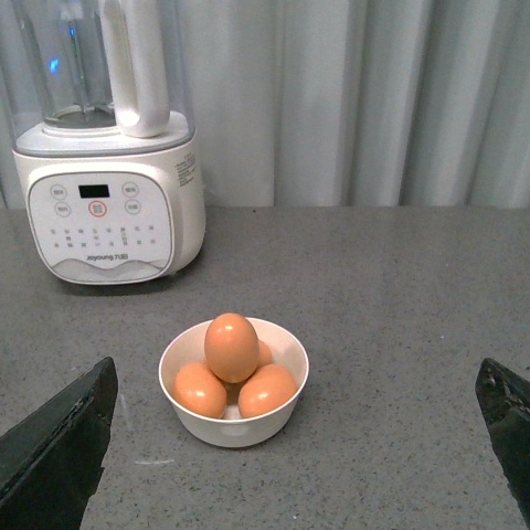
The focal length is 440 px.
Relative to the gripper, the egg seen at (231,346) is on the left.
The fingertips would draw even with the egg seen at (231,346) after a forward move of 18.3 cm.
